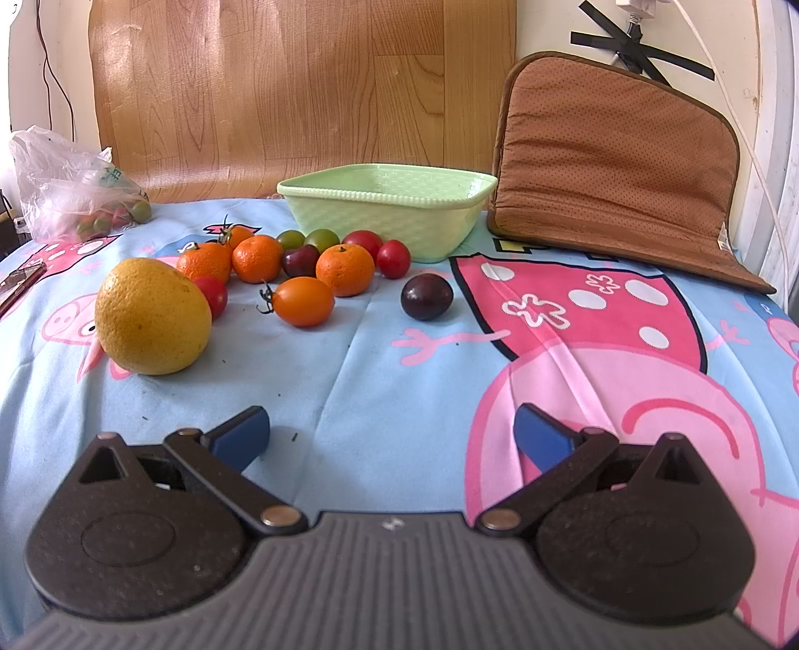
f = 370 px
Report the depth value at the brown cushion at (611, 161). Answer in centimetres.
I'd say 39.5 centimetres.
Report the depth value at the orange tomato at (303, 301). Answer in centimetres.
I'd say 20.3 centimetres.
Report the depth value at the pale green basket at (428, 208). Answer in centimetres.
I'd say 25.2 centimetres.
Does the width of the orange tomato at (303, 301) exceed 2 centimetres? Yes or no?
yes
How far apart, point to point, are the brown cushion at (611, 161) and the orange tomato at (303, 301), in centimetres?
They're about 43.9 centimetres apart.
